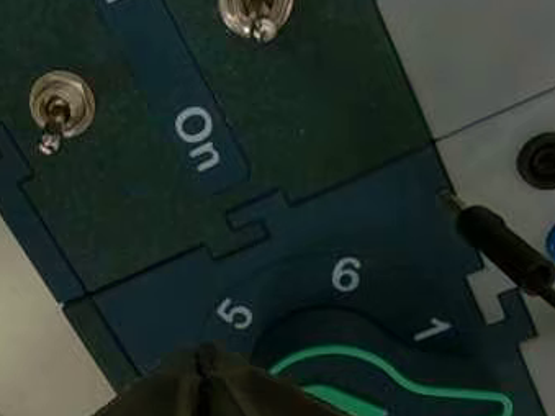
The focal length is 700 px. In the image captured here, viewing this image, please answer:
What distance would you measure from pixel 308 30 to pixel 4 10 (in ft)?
0.24

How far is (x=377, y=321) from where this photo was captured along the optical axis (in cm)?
19.6

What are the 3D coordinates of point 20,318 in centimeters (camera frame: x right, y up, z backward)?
(-11.3, -4.8, -29.0)

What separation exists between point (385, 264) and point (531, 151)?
0.04 metres

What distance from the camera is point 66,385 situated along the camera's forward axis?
0.998 feet

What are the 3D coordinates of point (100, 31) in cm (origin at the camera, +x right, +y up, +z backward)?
(-4.3, 4.3, -16.7)

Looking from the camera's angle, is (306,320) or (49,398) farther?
(49,398)

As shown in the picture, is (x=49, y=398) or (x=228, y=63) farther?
(x=49, y=398)

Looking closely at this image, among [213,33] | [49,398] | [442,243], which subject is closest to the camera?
[213,33]

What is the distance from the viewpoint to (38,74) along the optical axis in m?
0.17

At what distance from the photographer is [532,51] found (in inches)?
6.77

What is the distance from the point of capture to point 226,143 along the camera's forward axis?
0.18 m

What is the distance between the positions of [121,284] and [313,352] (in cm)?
5.6

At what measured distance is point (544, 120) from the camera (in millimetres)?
178

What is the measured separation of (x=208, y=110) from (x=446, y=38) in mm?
57

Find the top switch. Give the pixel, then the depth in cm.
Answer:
(254, 2), 16.5 cm

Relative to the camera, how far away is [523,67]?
0.17m

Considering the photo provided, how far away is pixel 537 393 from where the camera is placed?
20.5 centimetres
